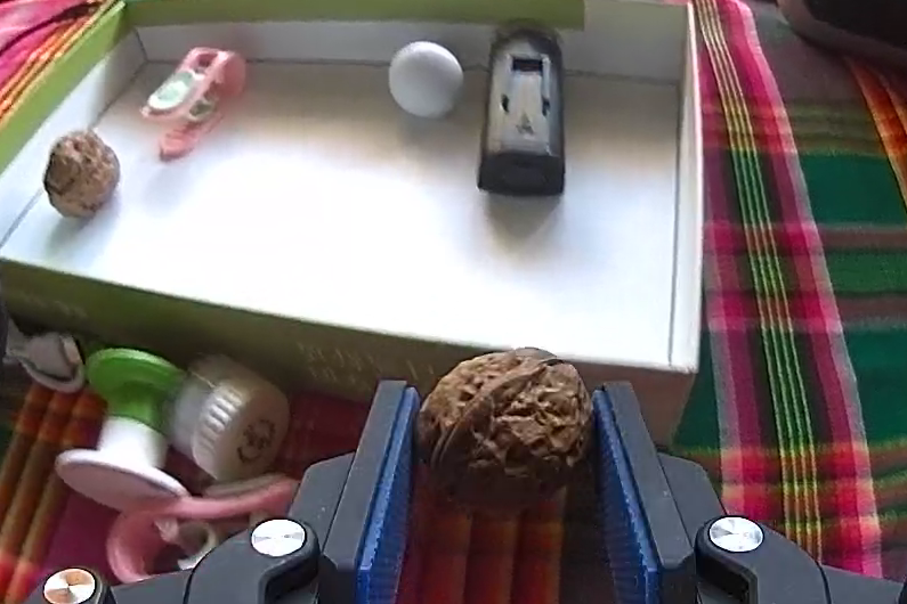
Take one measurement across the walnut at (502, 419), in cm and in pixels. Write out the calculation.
Physical size ~ 2.6 cm
Edge pixels: (494, 353), (513, 509)
Size in the image = sqrt((513 - 494)**2 + (509 - 353)**2) = 157 px
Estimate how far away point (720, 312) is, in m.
0.18
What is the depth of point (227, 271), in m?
0.20
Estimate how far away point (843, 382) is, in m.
0.16
